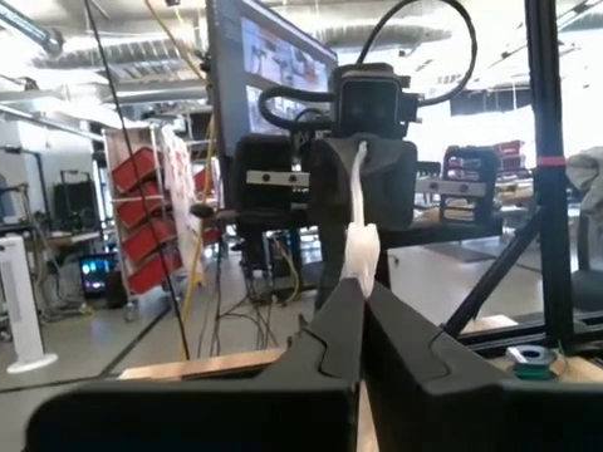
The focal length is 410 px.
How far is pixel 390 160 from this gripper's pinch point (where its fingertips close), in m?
0.166

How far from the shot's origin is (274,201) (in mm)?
310

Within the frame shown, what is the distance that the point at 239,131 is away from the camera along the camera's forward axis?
3.180 ft

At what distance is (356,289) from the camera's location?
96mm

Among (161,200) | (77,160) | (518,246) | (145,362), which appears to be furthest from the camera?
(77,160)

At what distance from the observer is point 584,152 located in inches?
77.23

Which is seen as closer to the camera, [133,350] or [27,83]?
[133,350]

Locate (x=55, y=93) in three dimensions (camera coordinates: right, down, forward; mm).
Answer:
(-2701, -1462, 4630)

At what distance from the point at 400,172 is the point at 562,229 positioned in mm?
494

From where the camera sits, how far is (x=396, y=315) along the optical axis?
0.081 m

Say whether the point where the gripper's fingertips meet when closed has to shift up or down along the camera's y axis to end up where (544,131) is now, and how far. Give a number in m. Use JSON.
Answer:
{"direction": "up", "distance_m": 0.166}

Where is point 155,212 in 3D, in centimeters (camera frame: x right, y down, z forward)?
(-128.9, -11.6, 368.4)

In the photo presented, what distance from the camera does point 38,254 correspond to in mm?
3745

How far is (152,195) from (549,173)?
350.4 centimetres

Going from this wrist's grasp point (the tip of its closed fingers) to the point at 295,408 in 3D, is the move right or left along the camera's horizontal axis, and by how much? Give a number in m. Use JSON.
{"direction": "left", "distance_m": 0.017}

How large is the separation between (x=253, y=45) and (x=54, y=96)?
4.563 m

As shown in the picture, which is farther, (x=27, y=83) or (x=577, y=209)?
(x=27, y=83)

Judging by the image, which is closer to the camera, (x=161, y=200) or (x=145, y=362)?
(x=145, y=362)

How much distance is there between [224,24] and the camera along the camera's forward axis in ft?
3.071

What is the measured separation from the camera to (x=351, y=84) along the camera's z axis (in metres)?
0.299

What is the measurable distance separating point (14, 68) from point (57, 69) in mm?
392

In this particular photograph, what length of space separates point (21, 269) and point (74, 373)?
820 millimetres

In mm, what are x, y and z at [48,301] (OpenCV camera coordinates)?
(-2277, 687, 3775)

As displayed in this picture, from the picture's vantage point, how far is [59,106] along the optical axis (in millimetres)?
4707

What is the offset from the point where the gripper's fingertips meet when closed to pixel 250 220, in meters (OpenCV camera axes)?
(-0.054, -0.024, 0.201)

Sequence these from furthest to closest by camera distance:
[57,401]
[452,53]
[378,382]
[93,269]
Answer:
[452,53] → [93,269] → [378,382] → [57,401]

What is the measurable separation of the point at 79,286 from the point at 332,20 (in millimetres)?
3666
